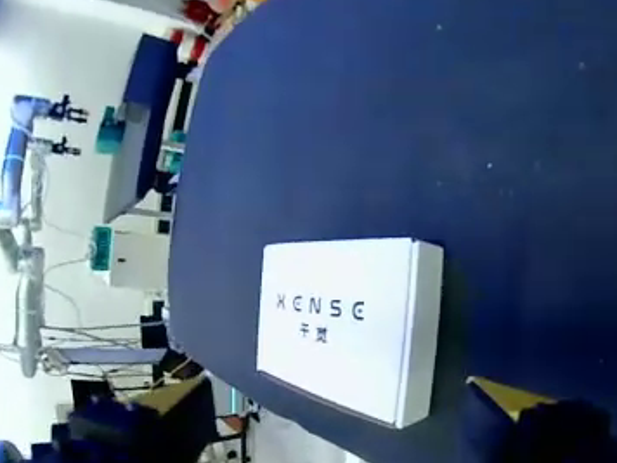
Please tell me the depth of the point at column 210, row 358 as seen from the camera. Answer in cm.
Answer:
About 59.1cm
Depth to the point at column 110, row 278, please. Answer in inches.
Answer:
About 100.6in
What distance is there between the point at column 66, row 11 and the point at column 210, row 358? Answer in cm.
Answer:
About 365.0cm
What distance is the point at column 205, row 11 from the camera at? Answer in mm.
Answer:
About 3030mm
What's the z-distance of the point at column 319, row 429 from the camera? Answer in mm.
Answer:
About 362mm
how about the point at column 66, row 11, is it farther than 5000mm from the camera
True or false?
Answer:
False
